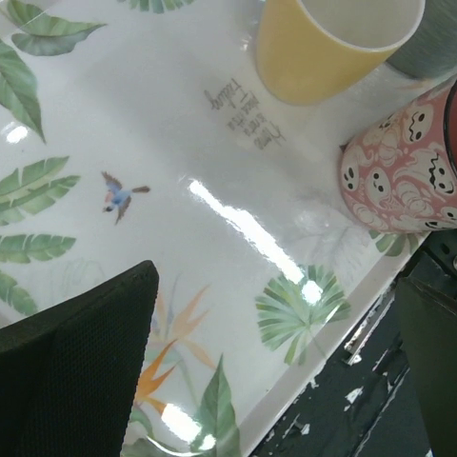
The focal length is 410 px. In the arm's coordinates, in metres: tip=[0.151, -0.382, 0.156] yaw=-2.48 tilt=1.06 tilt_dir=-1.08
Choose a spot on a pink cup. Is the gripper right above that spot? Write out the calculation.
Pink cup: pixel (439, 162)
Where the gripper would land: (219, 290)
Gap right in the picture ≈ 0.091 m
Gap up in the picture ≈ 0.065 m
Picture right, in the arm's axes = (cos(yaw), sin(yaw)) = (cos(-2.48), sin(-2.48)) = (-0.789, -0.614)
Picture up, in the arm's axes = (-sin(yaw), cos(yaw)) = (0.614, -0.789)
Move = gap right * picture right + gap up * picture up = 0.091 * (-0.789, -0.614) + 0.065 * (0.614, -0.789) = (-0.032, -0.107) m
New position = tip + move = (0.151, -0.382) + (-0.032, -0.107) = (0.119, -0.489) m
Length of the move = sqrt((-0.032)^2 + (-0.107)^2) = 0.112 m
Lined up (within 0.02 m)? 0.112 >= 0.02, so no
